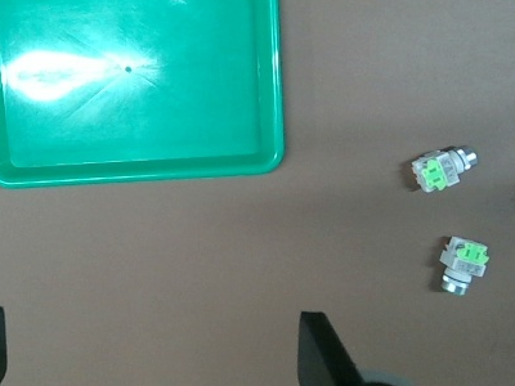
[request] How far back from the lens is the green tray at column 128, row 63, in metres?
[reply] 0.570 m
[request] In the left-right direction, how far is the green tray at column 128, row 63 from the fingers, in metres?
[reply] 0.055 m to the left
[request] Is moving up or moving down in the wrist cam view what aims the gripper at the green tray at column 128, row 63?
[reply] up
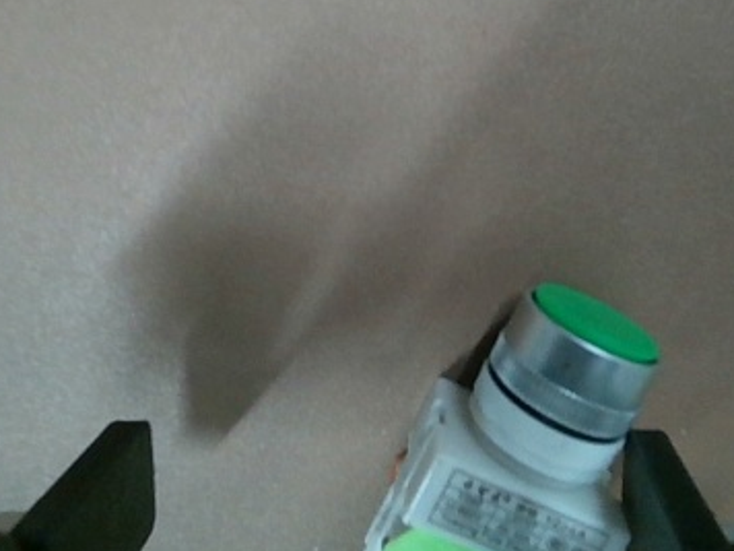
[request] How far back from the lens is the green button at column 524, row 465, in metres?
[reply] 0.131 m
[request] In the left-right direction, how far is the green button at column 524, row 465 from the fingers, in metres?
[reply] 0.024 m to the right
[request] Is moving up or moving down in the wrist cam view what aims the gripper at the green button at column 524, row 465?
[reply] up
